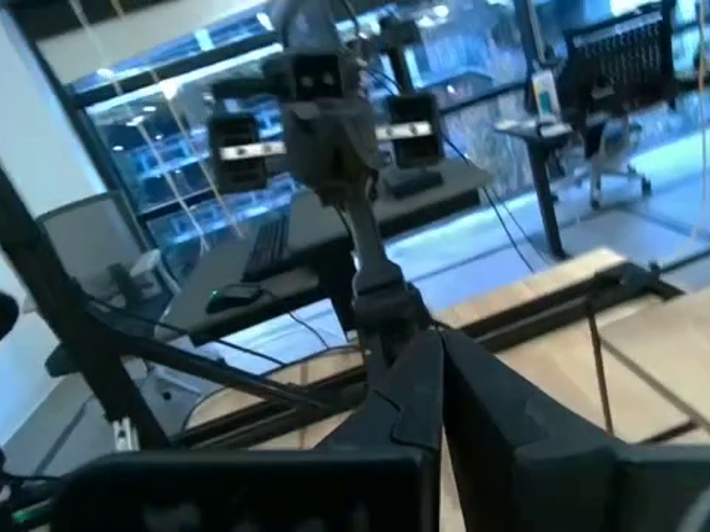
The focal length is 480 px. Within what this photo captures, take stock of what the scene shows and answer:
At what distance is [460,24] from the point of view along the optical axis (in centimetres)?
330.7

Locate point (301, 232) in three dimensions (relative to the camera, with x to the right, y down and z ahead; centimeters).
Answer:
(-11.5, -7.3, 107.5)

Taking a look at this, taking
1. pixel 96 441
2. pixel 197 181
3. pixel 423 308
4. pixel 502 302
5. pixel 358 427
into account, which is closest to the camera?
pixel 358 427

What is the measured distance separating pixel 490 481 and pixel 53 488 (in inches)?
32.54

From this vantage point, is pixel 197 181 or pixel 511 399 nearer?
pixel 511 399

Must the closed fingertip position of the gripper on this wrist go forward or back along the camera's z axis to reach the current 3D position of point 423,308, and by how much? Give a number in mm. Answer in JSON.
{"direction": "forward", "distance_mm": 558}

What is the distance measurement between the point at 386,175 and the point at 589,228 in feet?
7.01

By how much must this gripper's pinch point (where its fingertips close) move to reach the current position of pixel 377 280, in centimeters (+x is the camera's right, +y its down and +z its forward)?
(1.0, 0.0, 51.3)

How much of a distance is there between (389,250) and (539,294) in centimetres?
291.9

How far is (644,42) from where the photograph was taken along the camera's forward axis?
193.4cm

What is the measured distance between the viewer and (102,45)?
123.21 inches

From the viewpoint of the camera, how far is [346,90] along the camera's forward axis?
417 millimetres

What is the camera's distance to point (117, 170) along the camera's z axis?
3.45 meters

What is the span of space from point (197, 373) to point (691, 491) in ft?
2.08

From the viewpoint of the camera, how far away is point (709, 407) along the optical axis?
0.28m

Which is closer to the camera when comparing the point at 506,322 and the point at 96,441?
the point at 506,322

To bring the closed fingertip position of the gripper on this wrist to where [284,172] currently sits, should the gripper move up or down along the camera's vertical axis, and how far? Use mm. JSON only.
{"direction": "up", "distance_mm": 102}

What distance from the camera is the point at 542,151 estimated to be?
7.839ft

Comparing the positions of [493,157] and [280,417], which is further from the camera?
[493,157]

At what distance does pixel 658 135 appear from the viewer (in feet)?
11.17

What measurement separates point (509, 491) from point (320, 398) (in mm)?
623

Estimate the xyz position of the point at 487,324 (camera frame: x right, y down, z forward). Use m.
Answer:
(0.199, 0.087, 0.703)

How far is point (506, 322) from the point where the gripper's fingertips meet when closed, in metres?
0.62

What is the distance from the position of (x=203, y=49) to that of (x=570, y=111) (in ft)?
7.68

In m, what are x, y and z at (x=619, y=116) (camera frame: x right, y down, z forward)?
(1.173, -0.668, 2.024)

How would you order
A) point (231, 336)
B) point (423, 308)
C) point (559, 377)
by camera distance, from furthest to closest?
1. point (231, 336)
2. point (423, 308)
3. point (559, 377)

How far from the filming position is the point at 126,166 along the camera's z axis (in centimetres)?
344.4
